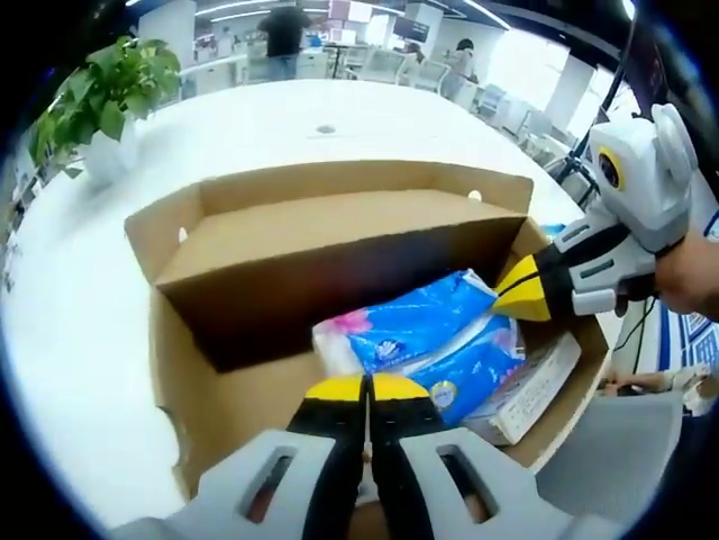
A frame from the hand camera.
Question: How far away does the blue soft tissue pack near (416, 321) sit from the point where this was shot (centimetres)? Digits only.
Answer: 14.6

Question: checking depth order, the open cardboard shoe box near (166, 231) or point (262, 372) nearer the camera?
Answer: open cardboard shoe box near (166, 231)

Question: How far is point (216, 297) located from the blue soft tissue pack near (416, 321) (centimetres)? Digits only.
Answer: 12.1

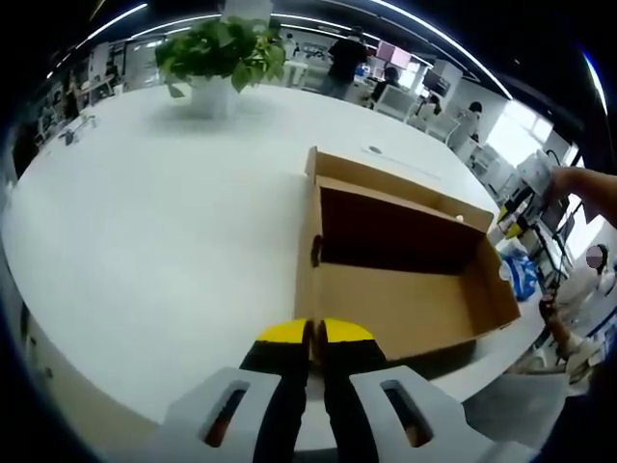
Question: How far away does point (450, 198) sit from the point where this was shot (centimetres)? Digits only.
Answer: 34.9

Question: checking depth order, point (459, 355) or point (145, 199) nearer the camera?
Answer: point (459, 355)

Question: How far is point (368, 339) located from point (459, 355) (centimetres)? Digits only.
Answer: 24.6

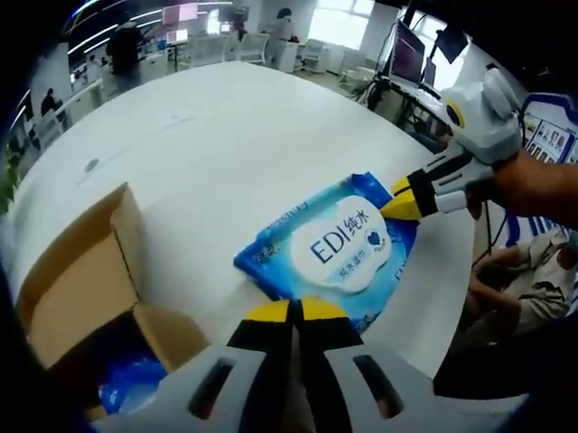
Question: How far away does the wipes pack near (336, 247) sit from the point where this was shot (centimetres)? Digits only.
Answer: 15.2

Question: checking depth order, point (312, 246) or the white table near (208, 144) nearer the camera?
Answer: point (312, 246)

Question: How far is point (200, 103) located from the white table near (208, 144) (centimetres)? Digits only.
Answer: 19.8

